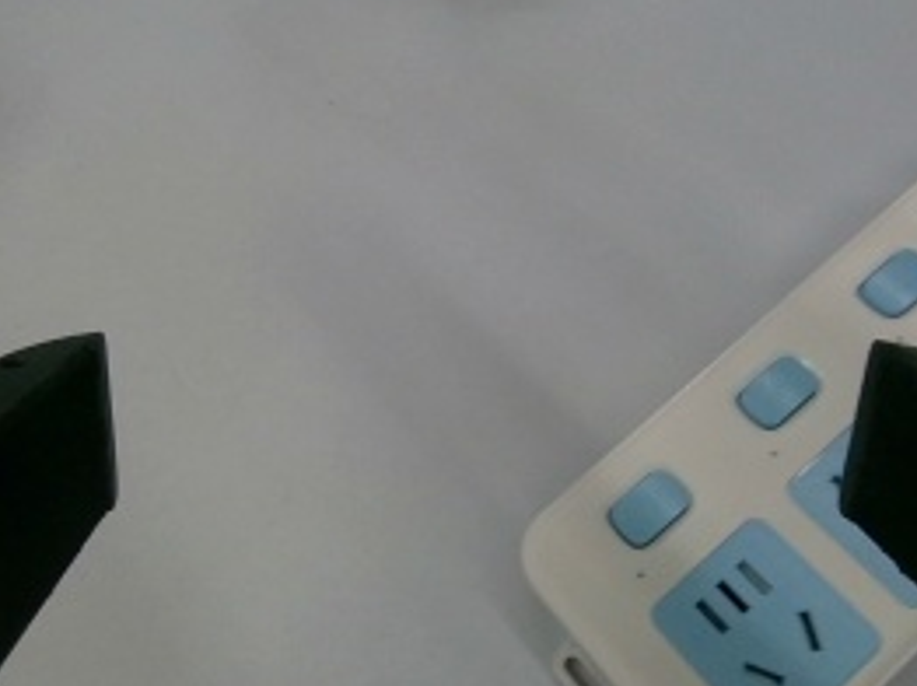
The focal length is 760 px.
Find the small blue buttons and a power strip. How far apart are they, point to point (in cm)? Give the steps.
Small blue buttons: at (778, 393), depth ≈ 17.9 cm
Power strip: at (820, 481), depth ≈ 16.9 cm
Gap across the image ≈ 1.9 cm
Depth gap = 17.9 - 16.9 = 1.0 cm
Straight-line distance = √(gap across the image² + depth gap²) = √(1.9² + 1.0²) = 2.1 cm
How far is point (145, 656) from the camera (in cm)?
21.5
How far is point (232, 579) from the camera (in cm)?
21.9
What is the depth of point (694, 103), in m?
0.250
